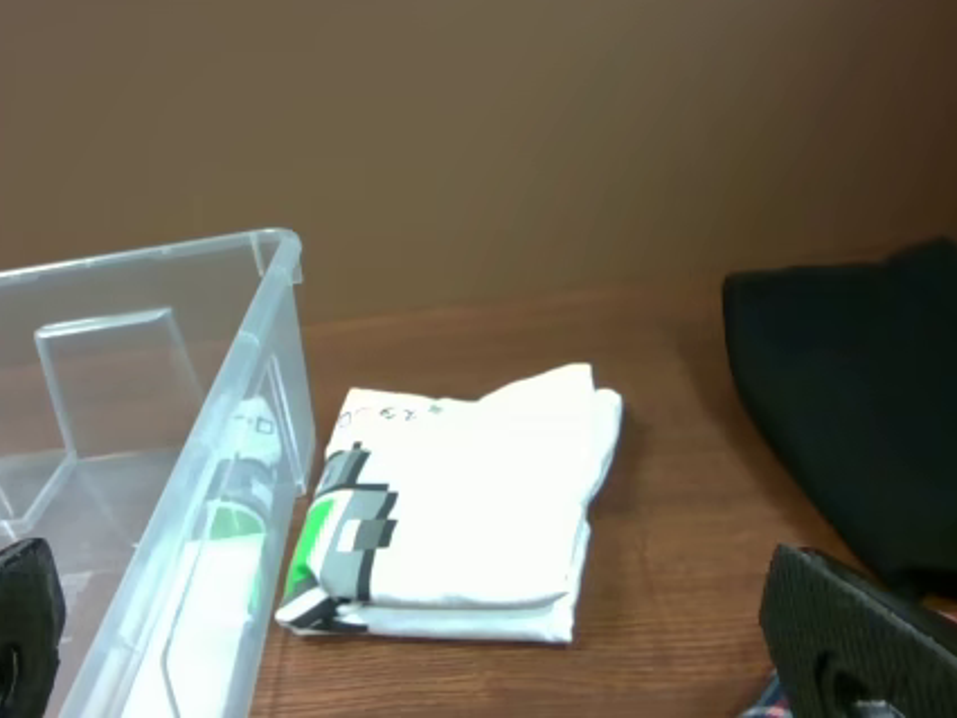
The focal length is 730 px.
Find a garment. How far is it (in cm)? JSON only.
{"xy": [444, 539], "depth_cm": 32.6}
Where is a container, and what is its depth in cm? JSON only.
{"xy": [64, 401], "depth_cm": 48.1}
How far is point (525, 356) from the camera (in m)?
0.527
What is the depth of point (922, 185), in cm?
56.7
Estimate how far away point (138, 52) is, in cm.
54.0
